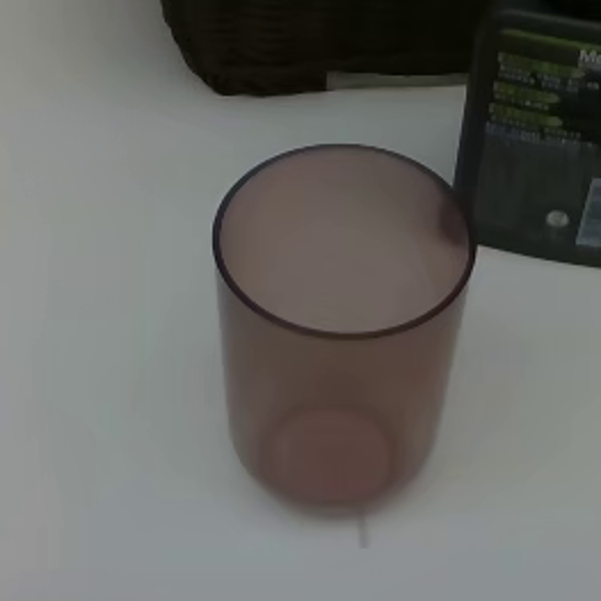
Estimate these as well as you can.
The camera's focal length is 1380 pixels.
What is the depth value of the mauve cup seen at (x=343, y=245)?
The distance between the lens and the mauve cup seen at (x=343, y=245) is 38.9 cm.
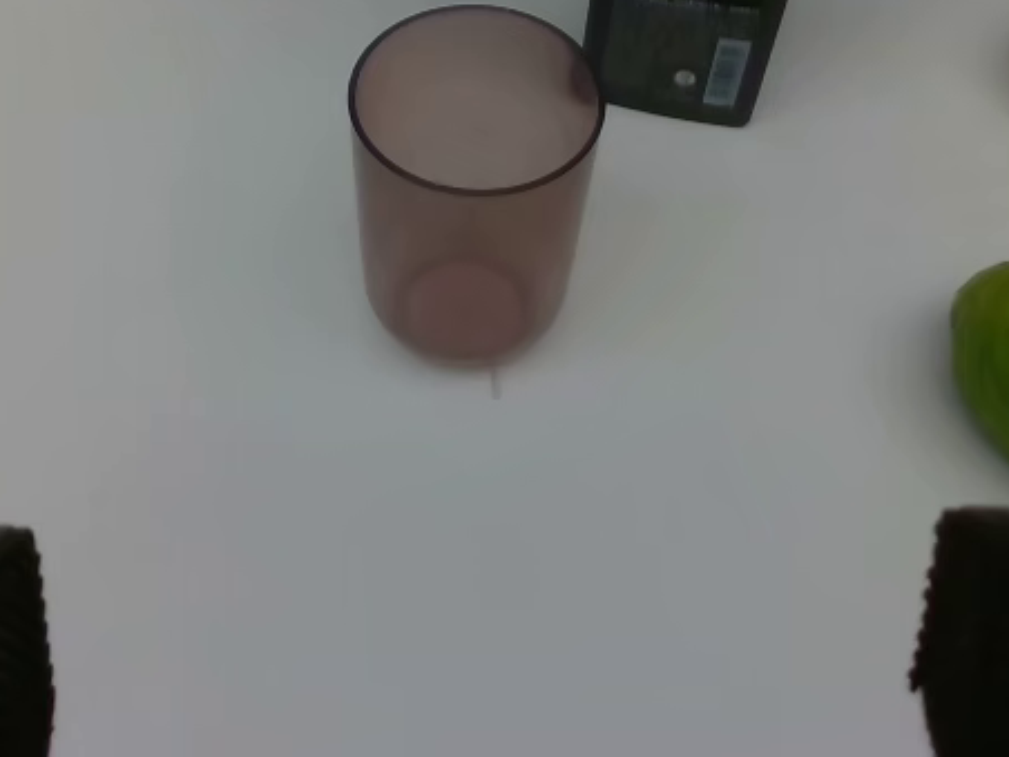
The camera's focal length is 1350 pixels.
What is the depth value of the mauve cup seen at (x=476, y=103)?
The distance between the lens and the mauve cup seen at (x=476, y=103) is 38.9 cm.
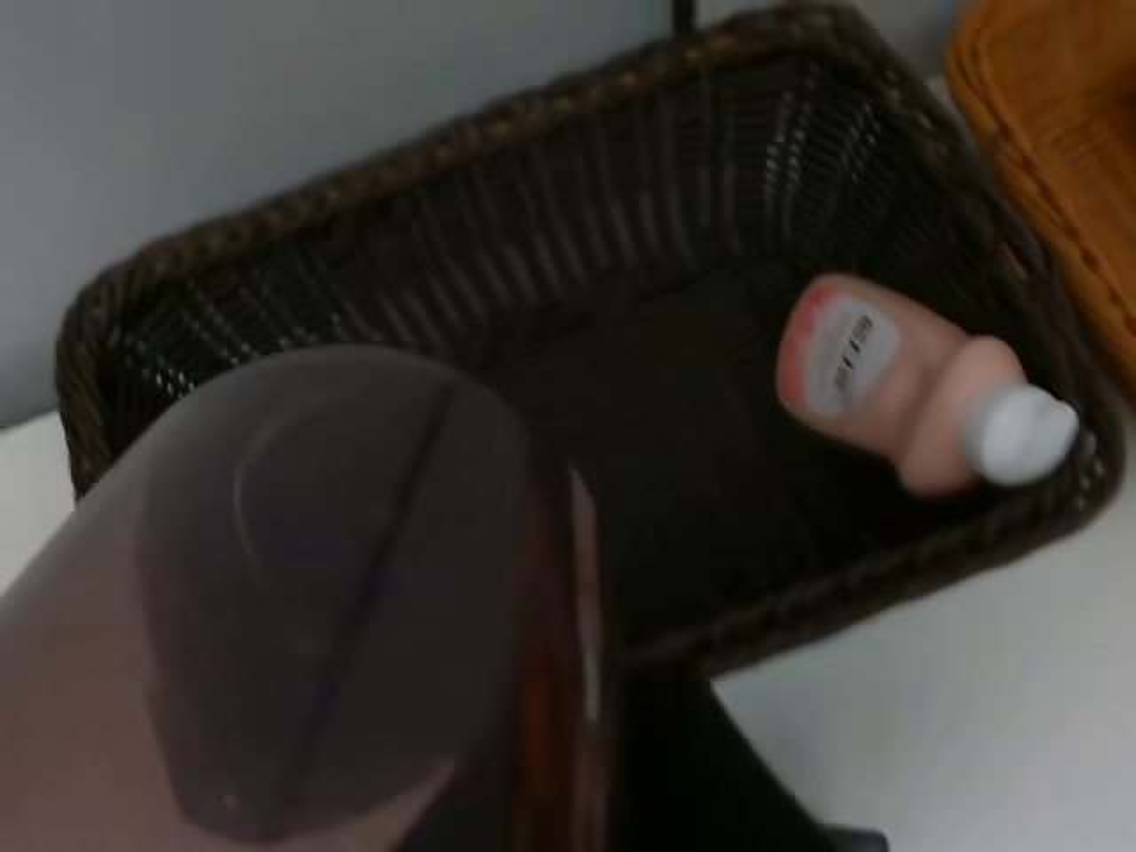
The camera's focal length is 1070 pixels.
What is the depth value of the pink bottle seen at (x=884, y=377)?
The distance between the lens and the pink bottle seen at (x=884, y=377) is 34.5 cm.
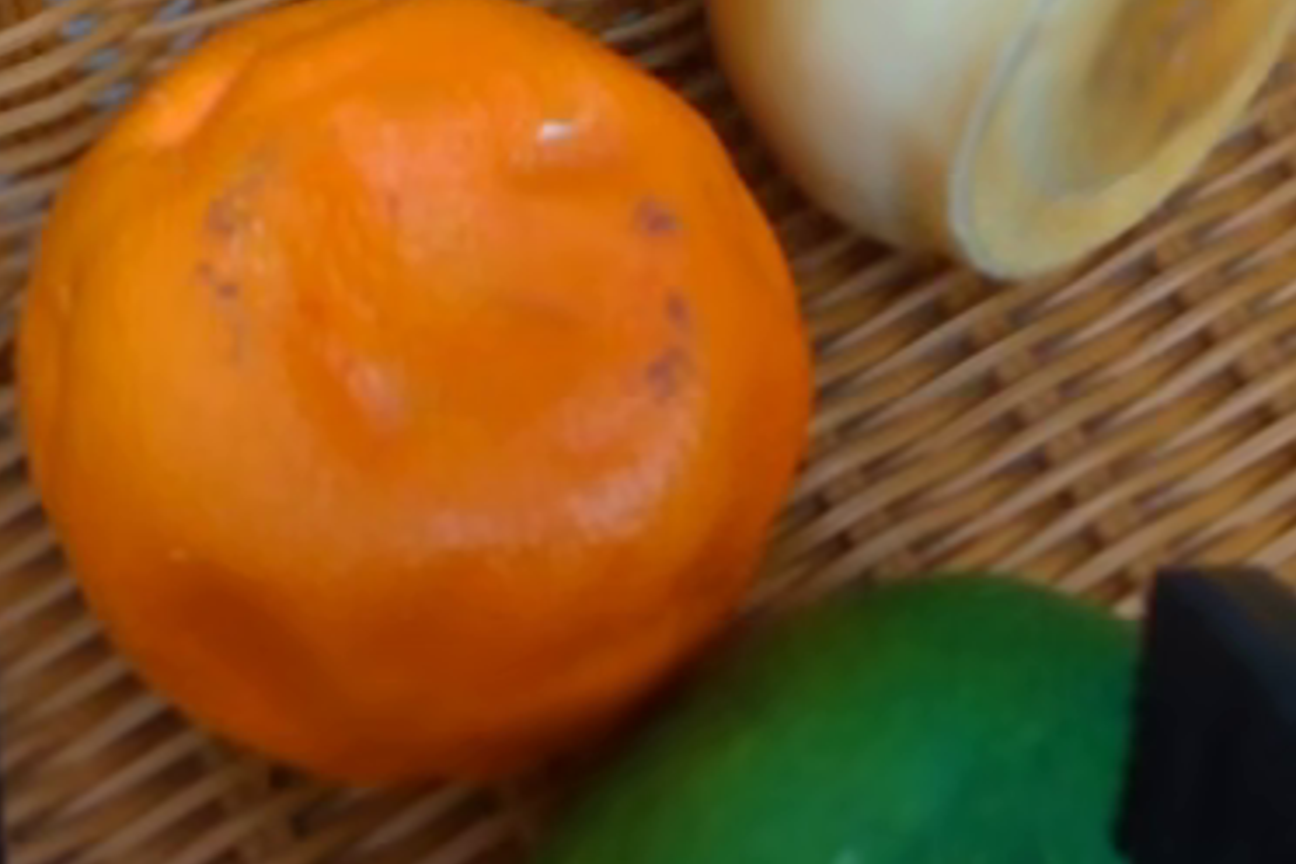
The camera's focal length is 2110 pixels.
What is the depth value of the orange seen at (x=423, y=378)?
The distance between the lens and the orange seen at (x=423, y=378) is 17.5 cm.
